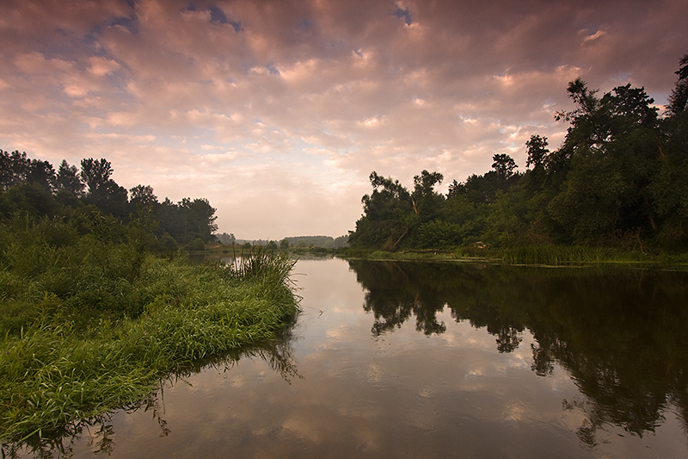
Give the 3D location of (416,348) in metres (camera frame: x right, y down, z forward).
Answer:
(1.35, 2.20, 6.06)

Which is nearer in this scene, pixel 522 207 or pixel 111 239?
pixel 111 239

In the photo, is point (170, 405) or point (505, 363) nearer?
point (170, 405)

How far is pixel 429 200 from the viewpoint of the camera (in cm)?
4256

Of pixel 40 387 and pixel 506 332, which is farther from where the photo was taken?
pixel 506 332

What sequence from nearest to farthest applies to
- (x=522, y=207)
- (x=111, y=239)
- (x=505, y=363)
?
1. (x=505, y=363)
2. (x=111, y=239)
3. (x=522, y=207)

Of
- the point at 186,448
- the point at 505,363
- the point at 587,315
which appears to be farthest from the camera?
the point at 587,315

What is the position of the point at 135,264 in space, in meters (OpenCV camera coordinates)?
(-5.07, 0.86, 7.93)

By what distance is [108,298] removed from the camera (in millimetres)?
6758

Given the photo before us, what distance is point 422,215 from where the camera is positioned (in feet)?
137

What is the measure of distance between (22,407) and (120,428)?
1.03 m

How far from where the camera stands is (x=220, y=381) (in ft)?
15.4

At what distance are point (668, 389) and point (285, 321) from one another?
23.1ft

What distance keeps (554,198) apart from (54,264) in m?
30.9

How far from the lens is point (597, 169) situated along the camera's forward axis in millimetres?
23422

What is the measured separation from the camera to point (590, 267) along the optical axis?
63.7 ft

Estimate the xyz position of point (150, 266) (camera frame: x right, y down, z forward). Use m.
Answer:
(-5.98, 1.14, 10.07)

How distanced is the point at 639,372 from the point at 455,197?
2083 inches

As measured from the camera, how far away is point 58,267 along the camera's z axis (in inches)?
308

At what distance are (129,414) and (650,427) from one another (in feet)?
18.5

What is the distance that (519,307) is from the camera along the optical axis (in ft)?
30.8

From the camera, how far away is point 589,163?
940 inches

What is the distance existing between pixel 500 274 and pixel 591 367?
44.4 ft
